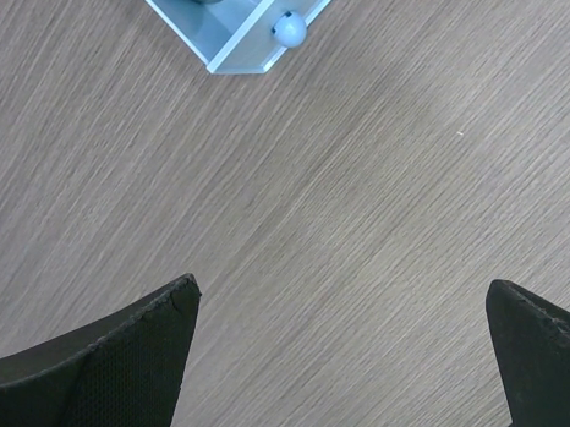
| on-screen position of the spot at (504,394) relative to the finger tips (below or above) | Below |
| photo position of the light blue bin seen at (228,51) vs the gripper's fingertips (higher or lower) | Higher |
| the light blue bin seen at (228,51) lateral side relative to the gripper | Left |
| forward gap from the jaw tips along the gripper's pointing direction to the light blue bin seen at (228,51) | 0.13 m |
